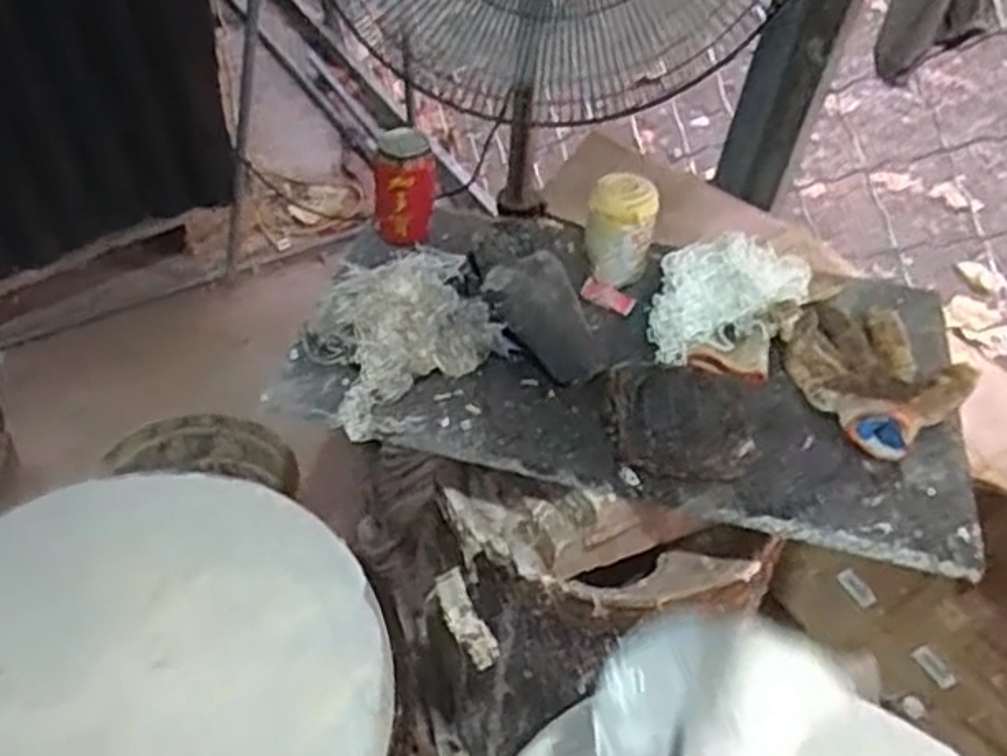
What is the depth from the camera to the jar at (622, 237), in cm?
93.1
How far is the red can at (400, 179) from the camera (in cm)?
99.4
